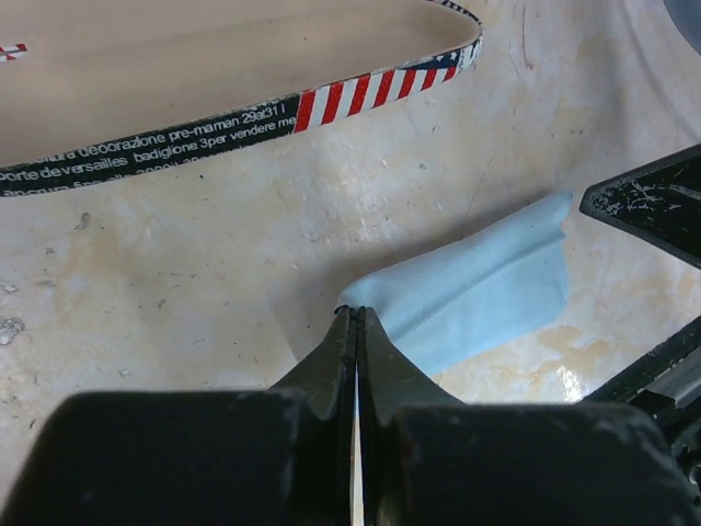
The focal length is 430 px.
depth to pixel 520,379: 0.221 meters
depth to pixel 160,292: 0.155 meters
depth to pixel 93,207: 0.144 meters
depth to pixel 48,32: 0.133 meters
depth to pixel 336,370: 0.091 meters
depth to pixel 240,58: 0.154 meters
